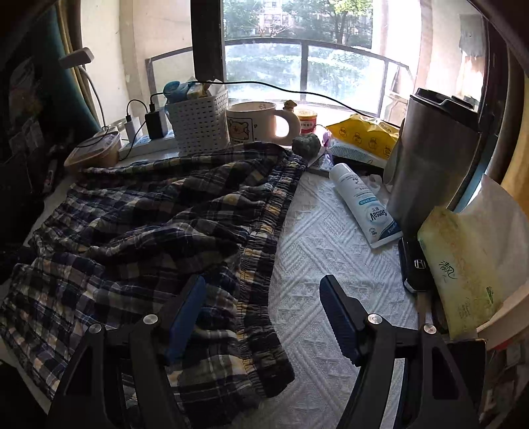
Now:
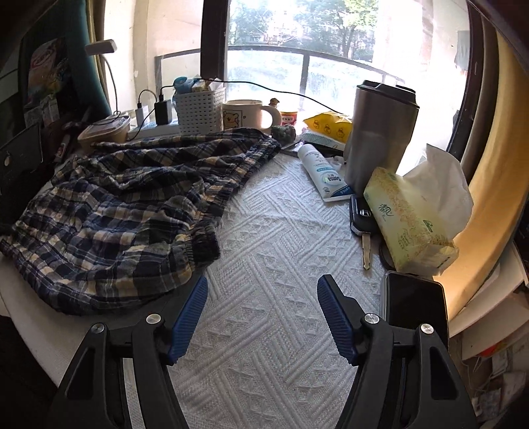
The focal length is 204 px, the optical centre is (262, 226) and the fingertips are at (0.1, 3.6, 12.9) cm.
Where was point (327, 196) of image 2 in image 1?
[374, 241]
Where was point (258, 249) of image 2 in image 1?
[304, 333]
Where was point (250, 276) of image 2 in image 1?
[300, 372]
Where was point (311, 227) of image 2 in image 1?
[362, 290]
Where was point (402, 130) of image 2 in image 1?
[462, 158]
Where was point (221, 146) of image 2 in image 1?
[234, 172]
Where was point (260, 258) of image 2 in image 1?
[308, 346]
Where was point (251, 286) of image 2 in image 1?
[302, 382]
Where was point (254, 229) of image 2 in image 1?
[296, 302]
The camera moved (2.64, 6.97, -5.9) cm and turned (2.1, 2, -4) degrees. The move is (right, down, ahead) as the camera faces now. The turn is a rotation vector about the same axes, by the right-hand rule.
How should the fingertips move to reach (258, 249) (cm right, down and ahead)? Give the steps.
Same point in image 1: (304, 333)
Lens distortion: too large to triangulate
Depth by eye ≈ 19.9 cm
Right of the camera = (x - centre x) * depth / focal length = (258 - 262) * 19.9 / 204 = -0.4 cm
Down from the camera = (y - centre y) * depth / focal length = (249 - 226) * 19.9 / 204 = 2.2 cm
Offset = (right, down, depth) - fingertips = (-0.4, 2.2, 19.9) - (0.1, 3.6, 12.9) = (-0.5, -1.4, 7.0) cm
Between the fingers? no
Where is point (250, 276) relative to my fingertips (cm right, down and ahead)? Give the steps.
Same point in image 1: (300, 372)
Lens distortion: too large to triangulate
Depth by eye ≈ 17.6 cm
Right of the camera ≈ -1.1 cm
Down from the camera ≈ 4.5 cm
Offset = (right, down, depth) - fingertips = (-1.1, 4.5, 17.6) - (0.1, 3.6, 12.9) = (-1.2, 0.9, 4.7) cm
Between the fingers? no
